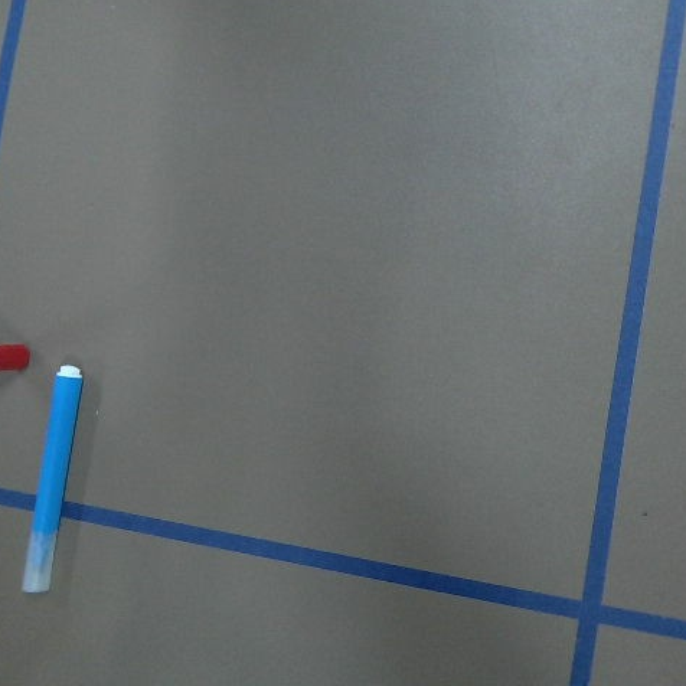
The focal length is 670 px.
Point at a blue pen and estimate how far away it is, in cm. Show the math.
Pixel: (68, 386)
Edges: (35, 591), (71, 366)
Size in pixels = sqrt((71 - 35)**2 + (591 - 366)**2) = 228 px
Real size ~ 13.4 cm
Distance from the camera = focal length * real size / size in pixels = 670 * 13.4 / 228 = 39.4 cm
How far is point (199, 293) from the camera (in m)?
0.401
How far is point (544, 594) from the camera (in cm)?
36.4
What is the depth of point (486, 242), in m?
0.381
